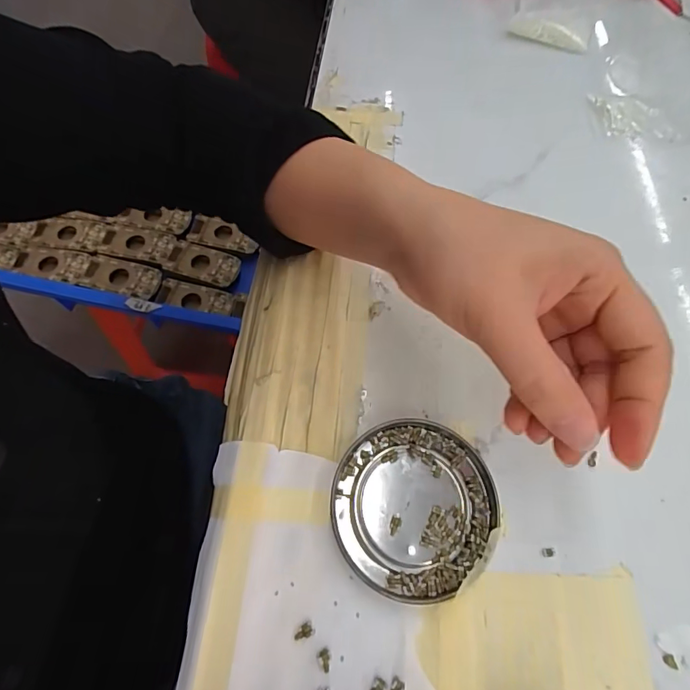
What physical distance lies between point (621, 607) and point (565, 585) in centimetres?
2.5

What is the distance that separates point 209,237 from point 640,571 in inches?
23.05

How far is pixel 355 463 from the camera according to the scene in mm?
246

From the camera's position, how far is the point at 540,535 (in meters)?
0.237

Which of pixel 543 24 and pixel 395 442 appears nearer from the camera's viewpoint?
pixel 395 442

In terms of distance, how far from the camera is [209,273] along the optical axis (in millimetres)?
617

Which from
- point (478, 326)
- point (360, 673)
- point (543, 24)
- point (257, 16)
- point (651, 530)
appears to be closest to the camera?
point (478, 326)

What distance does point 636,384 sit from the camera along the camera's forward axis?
16.9 cm

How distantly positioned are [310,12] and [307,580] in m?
0.913

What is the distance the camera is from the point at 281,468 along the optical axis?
0.245 m

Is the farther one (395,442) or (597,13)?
(597,13)

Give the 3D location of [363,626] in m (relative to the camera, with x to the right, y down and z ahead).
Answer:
(0.009, 0.123, 0.221)

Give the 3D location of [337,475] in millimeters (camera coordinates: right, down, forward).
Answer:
(-3, 64, 244)

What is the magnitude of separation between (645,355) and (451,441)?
10.7 centimetres

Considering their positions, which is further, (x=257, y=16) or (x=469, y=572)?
(x=257, y=16)

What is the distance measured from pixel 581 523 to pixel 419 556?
0.273 ft

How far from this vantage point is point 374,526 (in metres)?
0.238

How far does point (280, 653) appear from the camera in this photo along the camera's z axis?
8.58 inches

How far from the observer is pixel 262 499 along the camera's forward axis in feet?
0.788

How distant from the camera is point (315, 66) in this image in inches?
15.59

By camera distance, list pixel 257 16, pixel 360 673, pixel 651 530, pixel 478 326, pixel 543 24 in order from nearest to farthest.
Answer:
pixel 478 326 → pixel 360 673 → pixel 651 530 → pixel 543 24 → pixel 257 16

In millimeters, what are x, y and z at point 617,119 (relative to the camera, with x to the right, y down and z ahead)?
(216, -180, 342)

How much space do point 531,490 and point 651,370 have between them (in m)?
0.103
